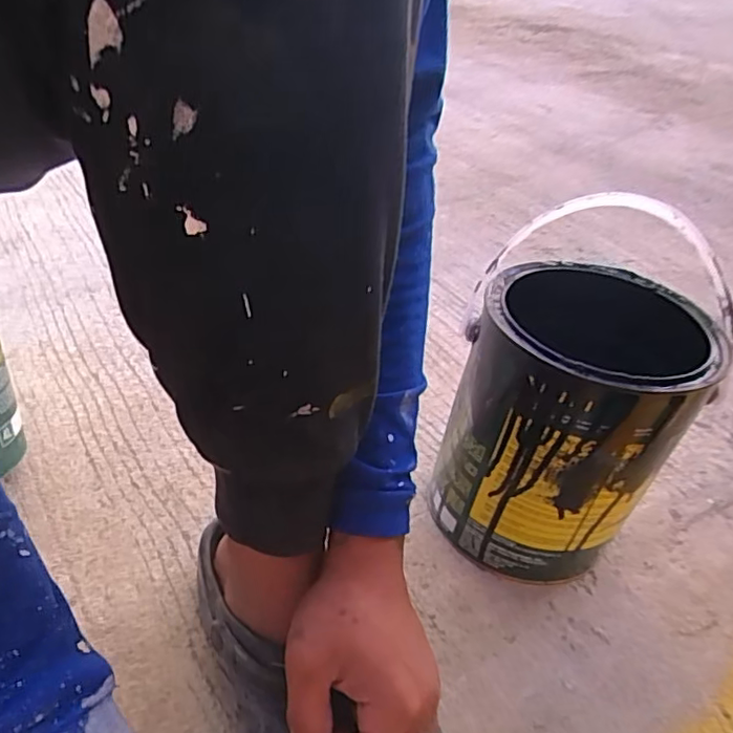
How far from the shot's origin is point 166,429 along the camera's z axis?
58.2cm

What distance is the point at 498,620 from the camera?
1.496ft

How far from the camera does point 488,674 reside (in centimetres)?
42.1

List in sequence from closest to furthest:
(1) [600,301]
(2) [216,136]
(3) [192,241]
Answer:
(2) [216,136], (3) [192,241], (1) [600,301]

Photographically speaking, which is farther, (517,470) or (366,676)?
(517,470)

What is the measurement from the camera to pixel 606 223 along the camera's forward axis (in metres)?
1.158

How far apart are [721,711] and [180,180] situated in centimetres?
51.0

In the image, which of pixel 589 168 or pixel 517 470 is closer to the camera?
pixel 517 470

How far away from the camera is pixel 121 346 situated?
0.687 meters

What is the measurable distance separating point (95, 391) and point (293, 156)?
505 millimetres

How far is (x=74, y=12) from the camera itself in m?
0.173

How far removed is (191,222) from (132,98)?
0.039m

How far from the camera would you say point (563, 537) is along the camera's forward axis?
453 mm

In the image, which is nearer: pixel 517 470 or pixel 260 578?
pixel 260 578

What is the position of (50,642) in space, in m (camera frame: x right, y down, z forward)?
(-0.140, 0.122, 0.241)

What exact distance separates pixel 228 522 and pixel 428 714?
0.149 meters

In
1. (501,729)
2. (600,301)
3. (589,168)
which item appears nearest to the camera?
(501,729)

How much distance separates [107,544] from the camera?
0.461 meters

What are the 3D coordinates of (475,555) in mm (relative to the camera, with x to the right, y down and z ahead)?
(90, 161, 496)

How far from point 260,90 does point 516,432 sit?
0.990 feet

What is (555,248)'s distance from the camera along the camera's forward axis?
1074mm

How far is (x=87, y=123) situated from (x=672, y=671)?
51.7cm

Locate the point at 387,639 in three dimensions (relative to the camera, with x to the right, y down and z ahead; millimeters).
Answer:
(11, 144, 301)
